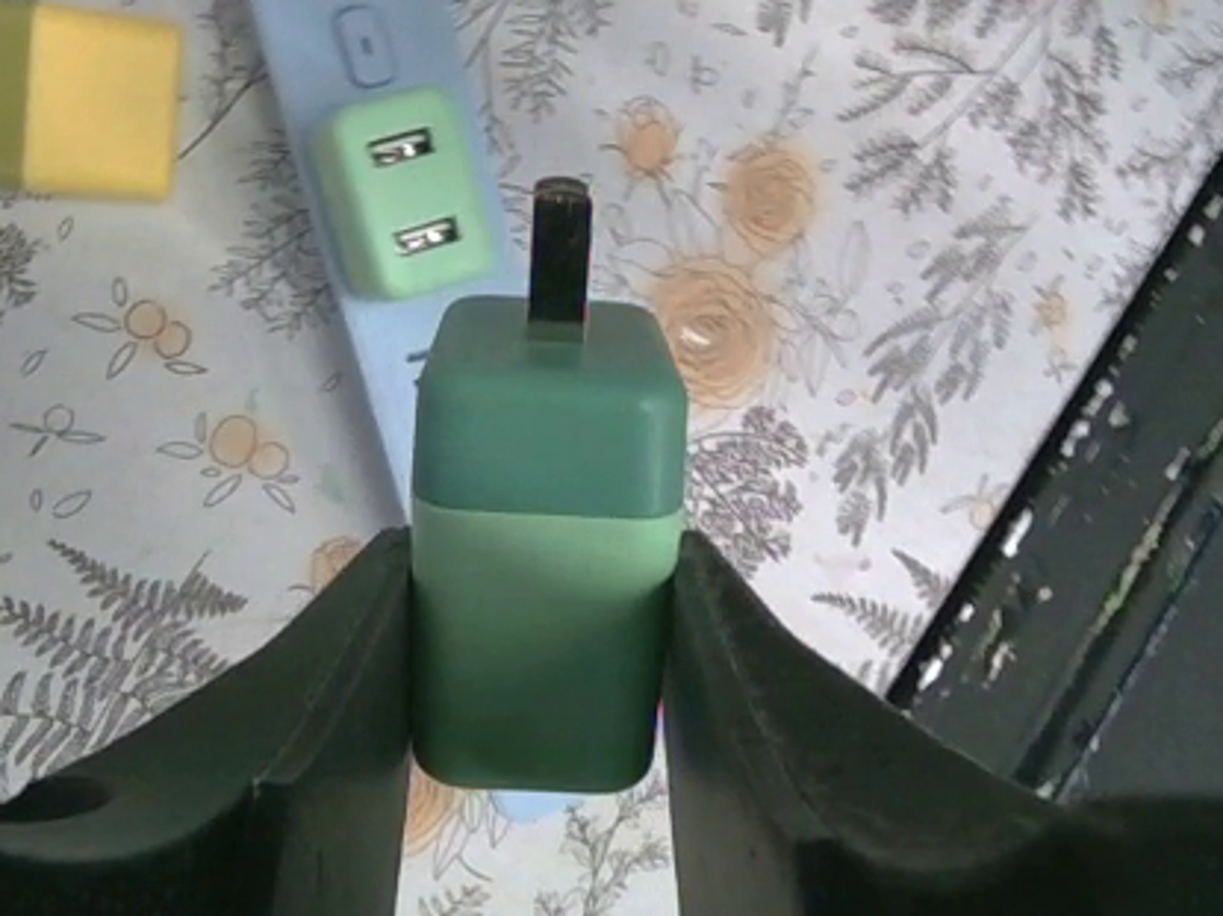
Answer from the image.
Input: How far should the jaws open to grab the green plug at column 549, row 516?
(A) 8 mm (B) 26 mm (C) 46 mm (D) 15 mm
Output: (B)
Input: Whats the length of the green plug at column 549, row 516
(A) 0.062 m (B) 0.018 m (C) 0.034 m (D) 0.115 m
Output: (A)
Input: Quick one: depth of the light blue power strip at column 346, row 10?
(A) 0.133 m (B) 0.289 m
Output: (B)
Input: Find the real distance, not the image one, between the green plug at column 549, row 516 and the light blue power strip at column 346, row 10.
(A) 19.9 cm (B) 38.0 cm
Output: (A)
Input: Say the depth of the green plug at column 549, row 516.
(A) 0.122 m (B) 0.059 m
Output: (A)
